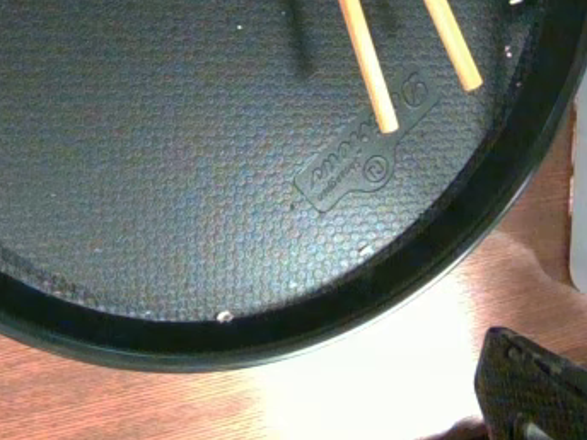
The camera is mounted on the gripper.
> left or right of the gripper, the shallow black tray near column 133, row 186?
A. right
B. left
B
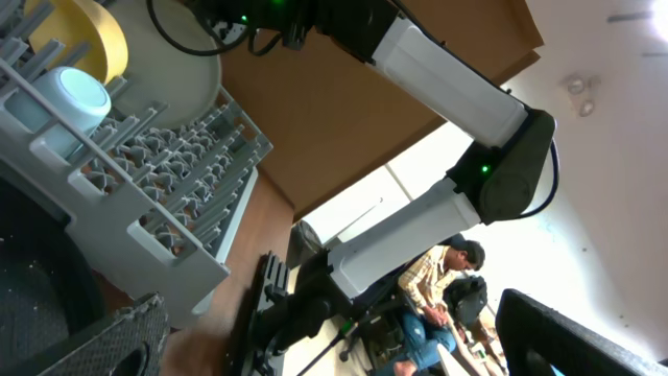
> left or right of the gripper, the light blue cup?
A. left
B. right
A
